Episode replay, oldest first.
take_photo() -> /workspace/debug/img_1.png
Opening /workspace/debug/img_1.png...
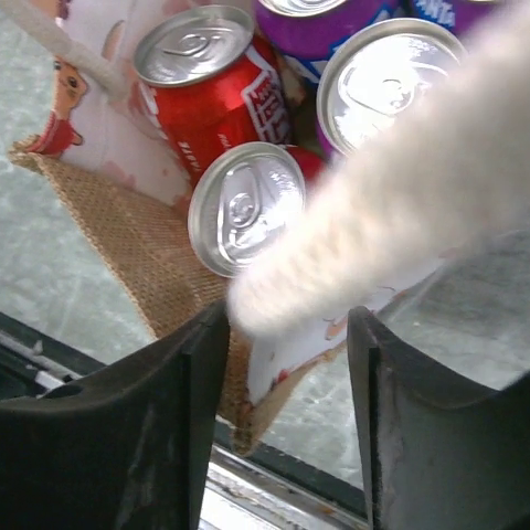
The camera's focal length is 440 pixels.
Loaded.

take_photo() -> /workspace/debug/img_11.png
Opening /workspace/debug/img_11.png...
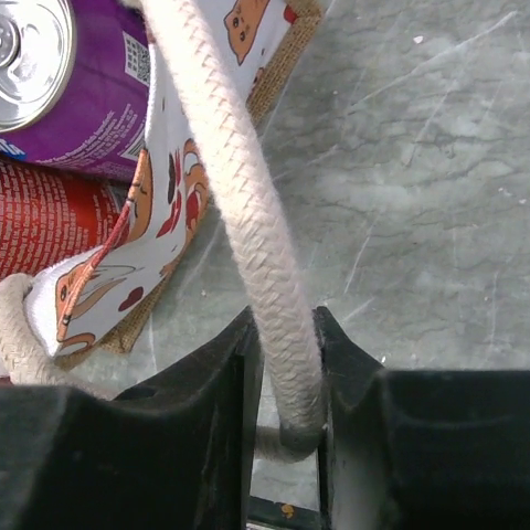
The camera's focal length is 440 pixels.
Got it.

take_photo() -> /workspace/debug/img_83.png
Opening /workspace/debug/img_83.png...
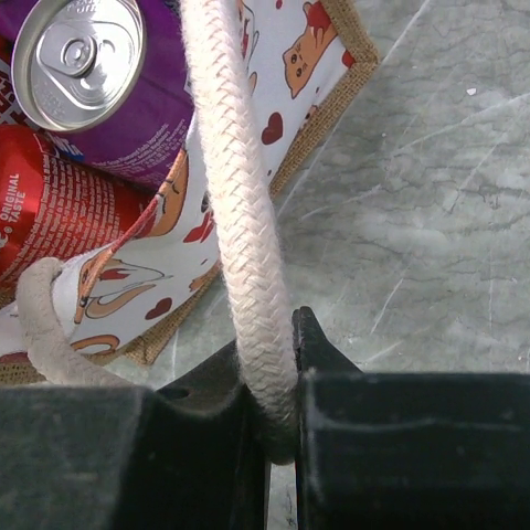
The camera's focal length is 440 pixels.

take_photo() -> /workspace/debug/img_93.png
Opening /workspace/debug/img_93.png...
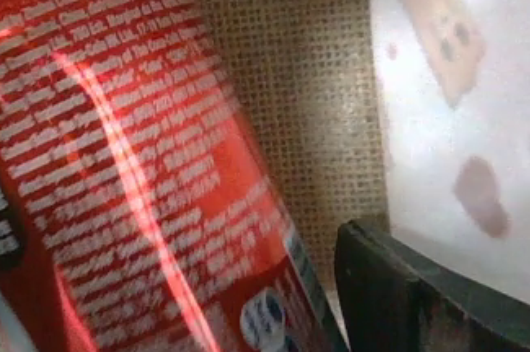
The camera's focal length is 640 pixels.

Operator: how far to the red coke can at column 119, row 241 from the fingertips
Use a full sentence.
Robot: From the end effector fingertips to the red coke can at column 119, row 241 it is 0.044 m.
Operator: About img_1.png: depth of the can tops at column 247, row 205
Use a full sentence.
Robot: From where the picture was taken, the can tops at column 247, row 205 are about 0.162 m away.
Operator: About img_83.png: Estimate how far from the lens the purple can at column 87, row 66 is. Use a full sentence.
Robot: The distance from the camera to the purple can at column 87, row 66 is 0.139 m.
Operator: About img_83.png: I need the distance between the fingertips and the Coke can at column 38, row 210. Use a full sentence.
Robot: The distance from the fingertips to the Coke can at column 38, row 210 is 0.094 m.
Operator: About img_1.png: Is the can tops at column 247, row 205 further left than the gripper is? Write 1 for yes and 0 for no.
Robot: 1
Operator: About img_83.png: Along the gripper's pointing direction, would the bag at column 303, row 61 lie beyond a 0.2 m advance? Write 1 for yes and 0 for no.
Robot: 0
